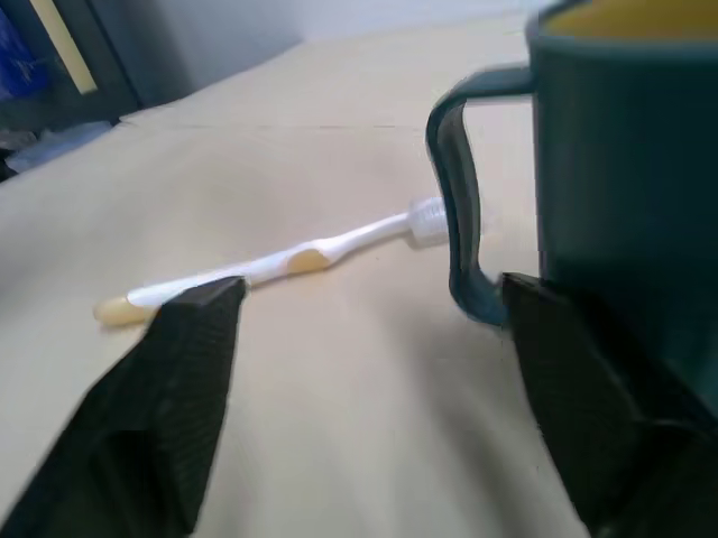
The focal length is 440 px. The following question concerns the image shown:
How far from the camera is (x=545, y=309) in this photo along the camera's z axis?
0.259ft

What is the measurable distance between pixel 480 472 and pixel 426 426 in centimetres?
1.8

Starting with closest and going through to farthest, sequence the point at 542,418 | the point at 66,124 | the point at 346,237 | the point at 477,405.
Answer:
the point at 542,418 → the point at 477,405 → the point at 346,237 → the point at 66,124

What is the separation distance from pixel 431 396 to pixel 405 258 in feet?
0.237

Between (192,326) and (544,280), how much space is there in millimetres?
68

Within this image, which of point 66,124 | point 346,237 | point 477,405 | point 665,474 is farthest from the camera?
point 66,124

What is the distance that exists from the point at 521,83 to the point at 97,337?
186mm

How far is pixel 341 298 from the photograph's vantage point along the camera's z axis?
0.169 meters

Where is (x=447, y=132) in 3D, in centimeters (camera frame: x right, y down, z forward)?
(2.2, -3.1, 10.2)

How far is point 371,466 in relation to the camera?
0.107 metres

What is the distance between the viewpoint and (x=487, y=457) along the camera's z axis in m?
0.102

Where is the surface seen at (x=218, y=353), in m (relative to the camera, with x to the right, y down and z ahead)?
(-0.024, 0.015, 0.079)

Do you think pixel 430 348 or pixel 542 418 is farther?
pixel 430 348

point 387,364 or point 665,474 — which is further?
point 387,364

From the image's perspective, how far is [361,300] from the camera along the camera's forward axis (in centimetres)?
16.4

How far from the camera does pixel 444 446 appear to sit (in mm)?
107

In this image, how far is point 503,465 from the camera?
0.325 feet

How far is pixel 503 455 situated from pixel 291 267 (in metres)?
0.116

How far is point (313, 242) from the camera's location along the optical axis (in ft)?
0.624

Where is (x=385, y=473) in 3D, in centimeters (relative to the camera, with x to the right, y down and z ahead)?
(0.8, 4.9, 10.5)

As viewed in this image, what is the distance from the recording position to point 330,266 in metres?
0.190

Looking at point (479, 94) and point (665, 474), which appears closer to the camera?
point (665, 474)
